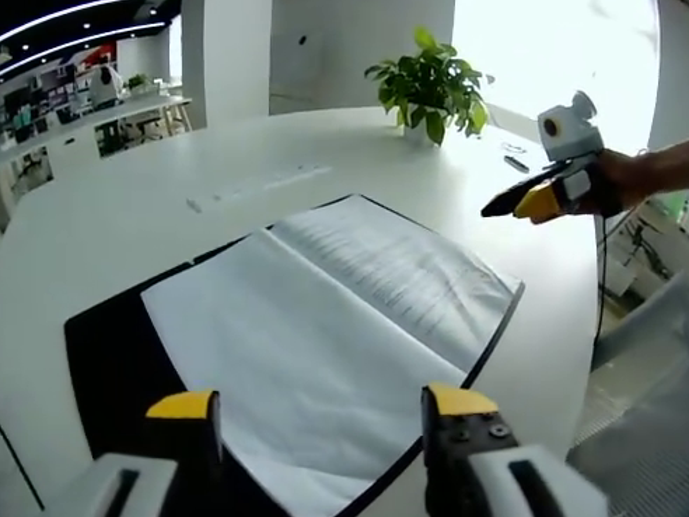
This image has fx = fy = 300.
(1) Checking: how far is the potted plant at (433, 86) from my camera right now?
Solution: 28.2 in
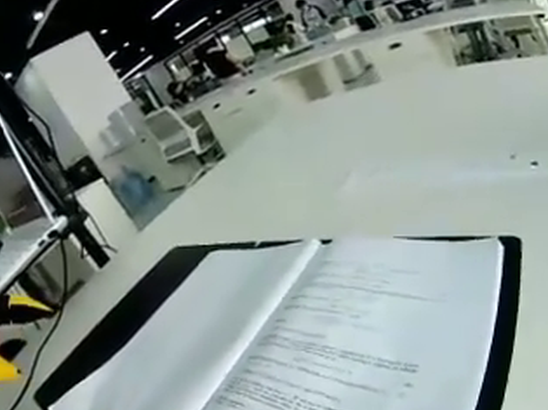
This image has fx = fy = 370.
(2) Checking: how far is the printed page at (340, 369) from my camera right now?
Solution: 9.0 in
